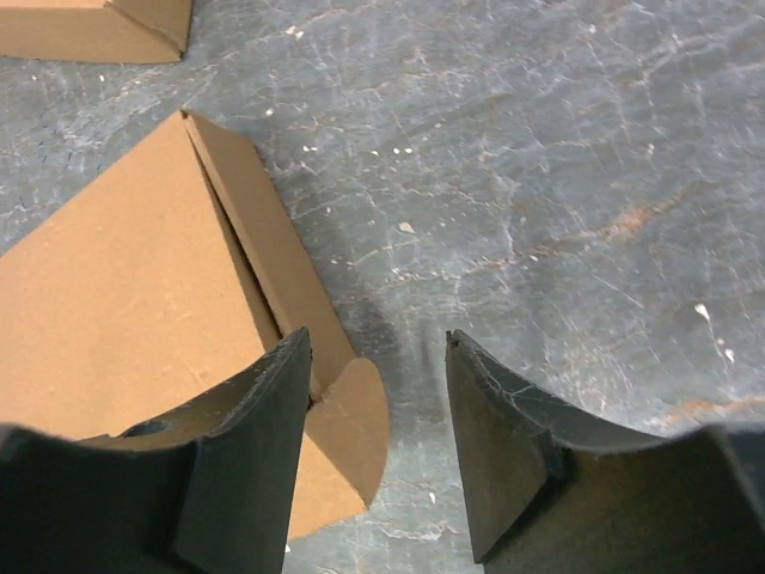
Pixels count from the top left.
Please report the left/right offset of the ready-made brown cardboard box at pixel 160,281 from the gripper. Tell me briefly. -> 0.113 m left, more or less.
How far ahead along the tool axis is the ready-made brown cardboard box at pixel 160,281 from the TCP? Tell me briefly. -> Still 0.075 m.
